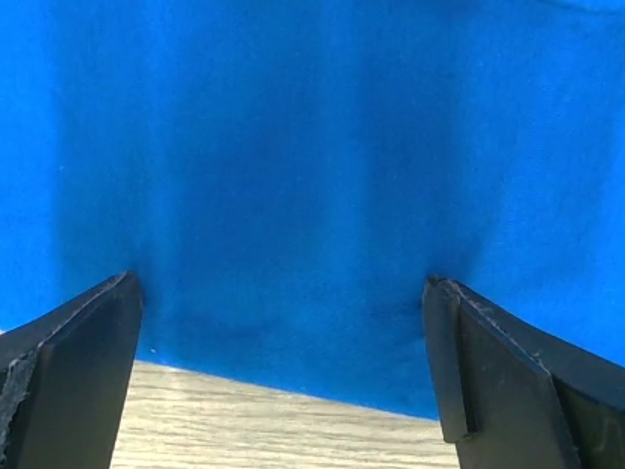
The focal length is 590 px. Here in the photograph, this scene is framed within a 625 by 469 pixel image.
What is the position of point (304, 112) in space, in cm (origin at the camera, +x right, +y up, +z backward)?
(-0.2, 2.9, -14.3)

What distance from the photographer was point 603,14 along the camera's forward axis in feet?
0.445

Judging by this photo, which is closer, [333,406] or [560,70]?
[560,70]

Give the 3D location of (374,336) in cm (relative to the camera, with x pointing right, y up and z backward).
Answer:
(1.6, -2.7, -15.7)

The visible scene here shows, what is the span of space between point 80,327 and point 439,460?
0.110 meters

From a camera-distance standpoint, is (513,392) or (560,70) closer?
(513,392)

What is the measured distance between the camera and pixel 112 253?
153 millimetres

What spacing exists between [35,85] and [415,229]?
100 mm

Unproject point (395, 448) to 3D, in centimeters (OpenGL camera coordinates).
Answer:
(2.3, -6.1, -16.9)

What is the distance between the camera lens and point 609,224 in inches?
5.85

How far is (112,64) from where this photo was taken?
5.49 inches

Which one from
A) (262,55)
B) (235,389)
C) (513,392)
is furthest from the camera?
(235,389)

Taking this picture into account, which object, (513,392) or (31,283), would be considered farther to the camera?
(31,283)

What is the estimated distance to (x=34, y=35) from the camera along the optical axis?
13.8 centimetres

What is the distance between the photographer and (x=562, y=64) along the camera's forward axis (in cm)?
13.9

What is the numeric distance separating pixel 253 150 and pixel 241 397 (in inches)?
2.74

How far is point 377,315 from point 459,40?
0.071 metres

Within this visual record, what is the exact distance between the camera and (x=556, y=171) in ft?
0.477

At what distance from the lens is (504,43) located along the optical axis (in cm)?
13.8

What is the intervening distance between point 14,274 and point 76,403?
2.49 inches

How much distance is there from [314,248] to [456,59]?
57mm

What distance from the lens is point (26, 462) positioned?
0.087 metres

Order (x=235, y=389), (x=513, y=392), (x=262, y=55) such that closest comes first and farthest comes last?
(x=513, y=392) < (x=262, y=55) < (x=235, y=389)
